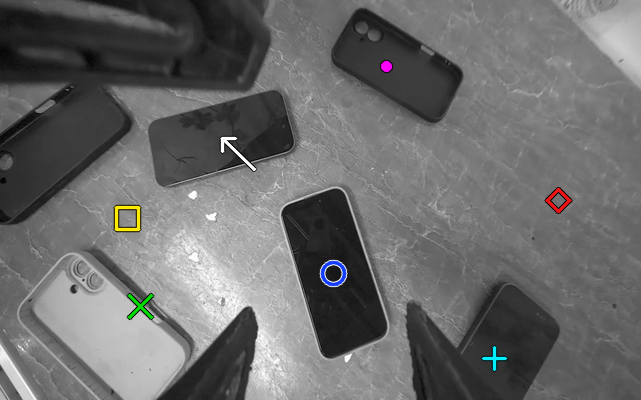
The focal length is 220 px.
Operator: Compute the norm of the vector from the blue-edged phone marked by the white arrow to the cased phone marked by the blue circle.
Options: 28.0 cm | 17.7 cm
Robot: 17.7 cm
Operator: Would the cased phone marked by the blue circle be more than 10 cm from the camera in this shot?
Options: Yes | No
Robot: Yes
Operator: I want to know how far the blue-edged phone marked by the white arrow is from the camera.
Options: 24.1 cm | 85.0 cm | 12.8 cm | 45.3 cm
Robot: 24.1 cm
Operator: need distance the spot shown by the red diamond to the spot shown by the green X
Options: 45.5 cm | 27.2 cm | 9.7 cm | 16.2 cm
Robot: 45.5 cm
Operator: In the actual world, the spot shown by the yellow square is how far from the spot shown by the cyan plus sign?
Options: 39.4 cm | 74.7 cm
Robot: 39.4 cm
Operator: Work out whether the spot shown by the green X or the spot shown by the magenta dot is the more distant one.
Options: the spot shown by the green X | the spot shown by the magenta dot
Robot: the spot shown by the magenta dot
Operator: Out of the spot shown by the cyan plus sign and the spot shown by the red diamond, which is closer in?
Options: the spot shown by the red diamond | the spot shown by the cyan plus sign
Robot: the spot shown by the cyan plus sign
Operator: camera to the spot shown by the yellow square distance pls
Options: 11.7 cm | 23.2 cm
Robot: 23.2 cm
